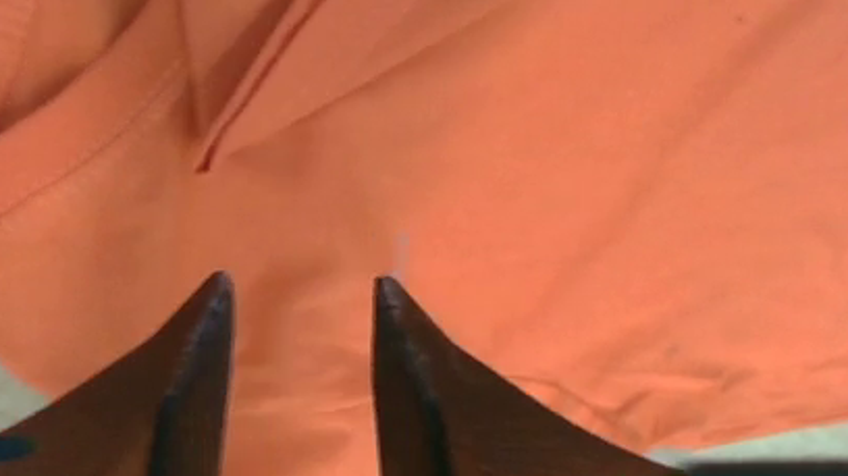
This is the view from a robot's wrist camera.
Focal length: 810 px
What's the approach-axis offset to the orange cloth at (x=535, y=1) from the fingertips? 9.7 cm
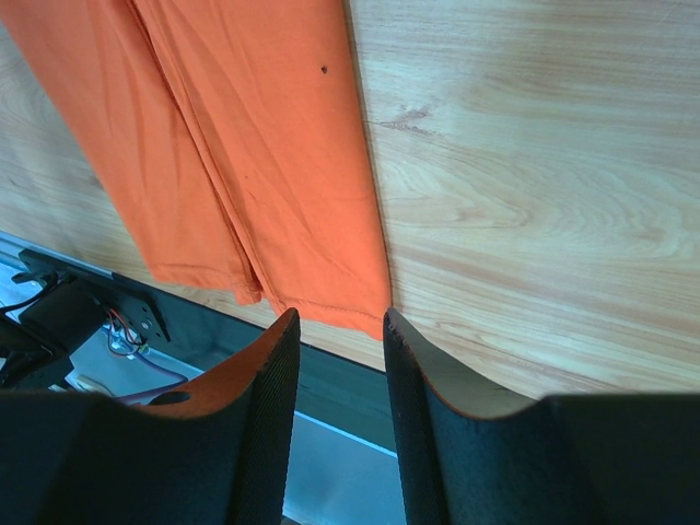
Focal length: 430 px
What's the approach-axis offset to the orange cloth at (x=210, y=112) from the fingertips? 12.9 cm
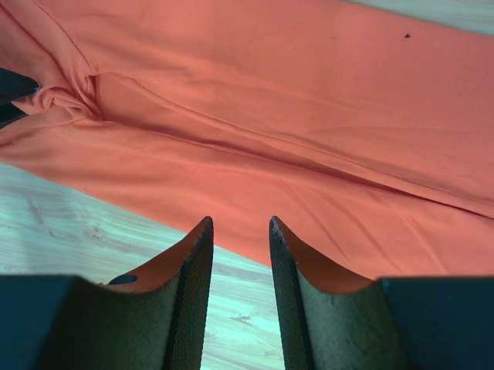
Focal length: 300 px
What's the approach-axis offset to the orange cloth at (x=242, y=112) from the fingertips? 11.2 cm
